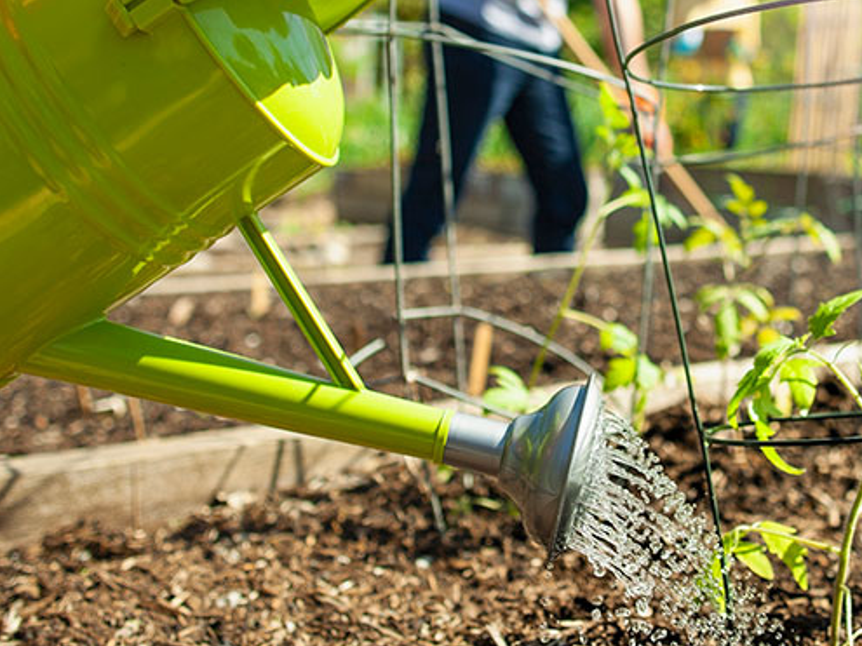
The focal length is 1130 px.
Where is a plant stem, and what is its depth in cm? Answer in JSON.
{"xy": [848, 544], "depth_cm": 64.0}
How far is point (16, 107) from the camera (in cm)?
48.4
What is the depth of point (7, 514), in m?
0.834
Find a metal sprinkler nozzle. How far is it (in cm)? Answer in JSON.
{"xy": [537, 458], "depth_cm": 51.9}
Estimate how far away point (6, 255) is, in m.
0.492
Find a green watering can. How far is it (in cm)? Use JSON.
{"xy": [103, 164], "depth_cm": 48.5}
